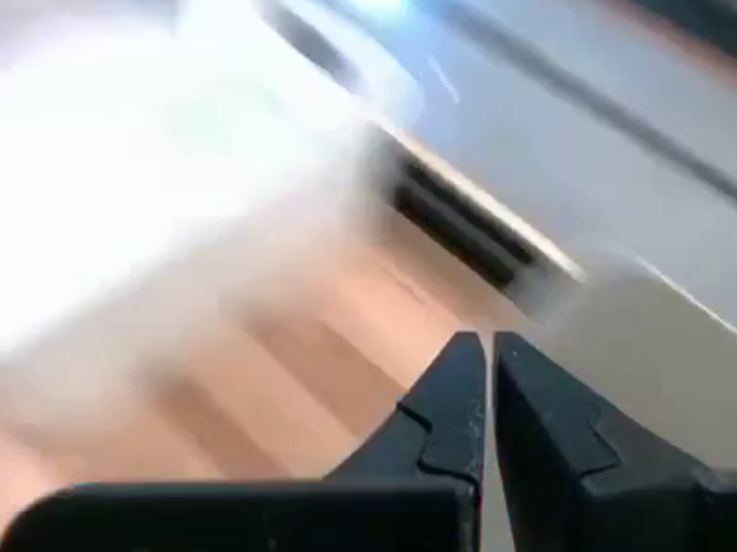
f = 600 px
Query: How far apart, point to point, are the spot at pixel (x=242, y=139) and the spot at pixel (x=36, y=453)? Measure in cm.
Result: About 17.8cm
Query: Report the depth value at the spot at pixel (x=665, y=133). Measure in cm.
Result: About 172.2cm
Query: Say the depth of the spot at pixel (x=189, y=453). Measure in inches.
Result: About 9.4in
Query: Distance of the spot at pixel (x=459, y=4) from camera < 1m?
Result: Nope
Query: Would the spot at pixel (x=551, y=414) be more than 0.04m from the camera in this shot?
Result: Yep
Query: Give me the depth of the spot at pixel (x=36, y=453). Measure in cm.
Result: About 23.6cm
